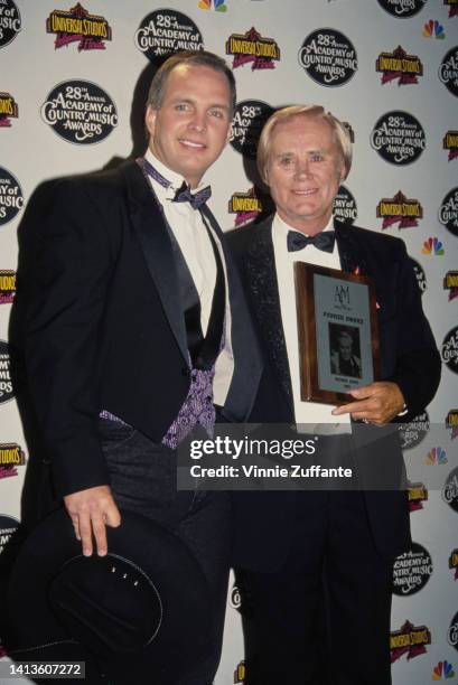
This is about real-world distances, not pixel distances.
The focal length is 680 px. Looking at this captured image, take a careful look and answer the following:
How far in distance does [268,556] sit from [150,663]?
46 centimetres

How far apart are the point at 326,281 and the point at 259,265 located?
0.80 feet

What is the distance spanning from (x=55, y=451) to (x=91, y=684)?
57 centimetres

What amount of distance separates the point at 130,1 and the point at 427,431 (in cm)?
212

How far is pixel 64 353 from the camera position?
1.44 meters

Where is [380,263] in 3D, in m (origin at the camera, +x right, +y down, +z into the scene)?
(0.47, -0.24, 2.12)

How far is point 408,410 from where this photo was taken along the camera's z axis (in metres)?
2.04

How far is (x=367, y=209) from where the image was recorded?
2.93 metres

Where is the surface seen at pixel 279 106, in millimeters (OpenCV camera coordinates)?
(204, -952, 2768)

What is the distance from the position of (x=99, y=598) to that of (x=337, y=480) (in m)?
0.74

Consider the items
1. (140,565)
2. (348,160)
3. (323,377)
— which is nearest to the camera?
(140,565)

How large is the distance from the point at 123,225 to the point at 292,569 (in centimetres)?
105

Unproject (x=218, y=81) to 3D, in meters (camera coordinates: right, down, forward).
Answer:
(-0.03, -0.69, 1.80)

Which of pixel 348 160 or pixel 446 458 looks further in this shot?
pixel 446 458

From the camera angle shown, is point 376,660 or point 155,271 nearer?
point 155,271

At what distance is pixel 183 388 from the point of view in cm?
160

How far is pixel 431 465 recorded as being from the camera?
9.90ft

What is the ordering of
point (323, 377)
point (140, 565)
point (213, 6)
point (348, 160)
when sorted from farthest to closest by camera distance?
point (213, 6), point (348, 160), point (323, 377), point (140, 565)

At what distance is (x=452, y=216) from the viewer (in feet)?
10.0

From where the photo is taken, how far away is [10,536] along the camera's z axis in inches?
96.1

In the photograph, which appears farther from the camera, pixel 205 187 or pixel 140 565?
pixel 205 187

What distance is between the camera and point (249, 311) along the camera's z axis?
6.21ft

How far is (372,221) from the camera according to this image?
293cm
